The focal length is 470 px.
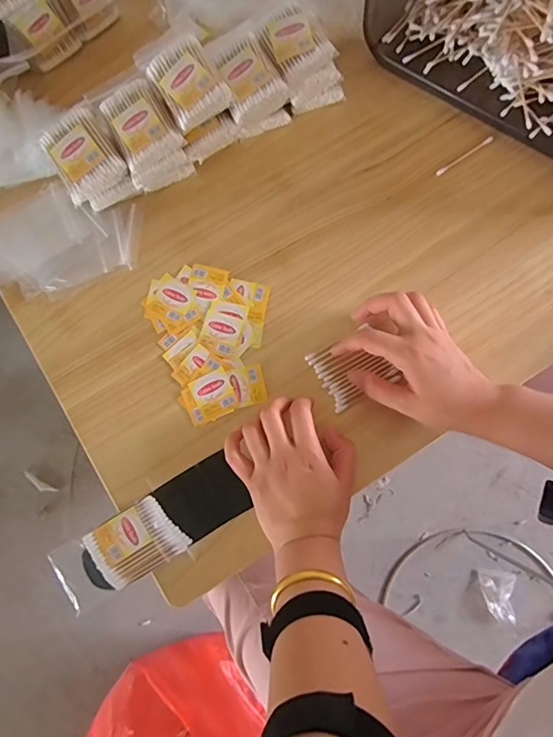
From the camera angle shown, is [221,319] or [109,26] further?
[109,26]

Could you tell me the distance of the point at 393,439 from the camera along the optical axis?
0.451 metres

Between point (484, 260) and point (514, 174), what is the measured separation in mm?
108

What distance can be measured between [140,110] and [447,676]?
1.974 feet

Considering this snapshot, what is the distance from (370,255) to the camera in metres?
0.485

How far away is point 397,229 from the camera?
1.607ft

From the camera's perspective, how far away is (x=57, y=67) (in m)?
0.544

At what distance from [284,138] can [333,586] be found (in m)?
0.446

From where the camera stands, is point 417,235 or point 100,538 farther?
point 417,235

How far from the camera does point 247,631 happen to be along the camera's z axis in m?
0.473

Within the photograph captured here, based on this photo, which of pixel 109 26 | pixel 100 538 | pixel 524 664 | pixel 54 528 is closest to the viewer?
pixel 100 538

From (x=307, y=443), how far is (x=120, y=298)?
0.249 m

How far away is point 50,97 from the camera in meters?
0.544

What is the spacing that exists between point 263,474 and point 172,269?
9.26 inches

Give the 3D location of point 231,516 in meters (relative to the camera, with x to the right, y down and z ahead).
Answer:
(-0.044, 0.142, 0.451)

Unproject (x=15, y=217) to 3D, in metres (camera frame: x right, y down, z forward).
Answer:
(-0.279, -0.161, 0.500)

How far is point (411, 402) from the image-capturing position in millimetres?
407

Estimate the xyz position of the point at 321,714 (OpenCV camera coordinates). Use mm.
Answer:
(23, 179, 242)

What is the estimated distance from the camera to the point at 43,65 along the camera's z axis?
0.534 metres

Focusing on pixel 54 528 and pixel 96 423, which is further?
pixel 54 528

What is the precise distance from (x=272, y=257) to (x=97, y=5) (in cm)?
35.0

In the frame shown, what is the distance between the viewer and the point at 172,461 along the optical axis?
1.520 ft

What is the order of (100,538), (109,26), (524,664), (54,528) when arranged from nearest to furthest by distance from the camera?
(100,538)
(524,664)
(109,26)
(54,528)
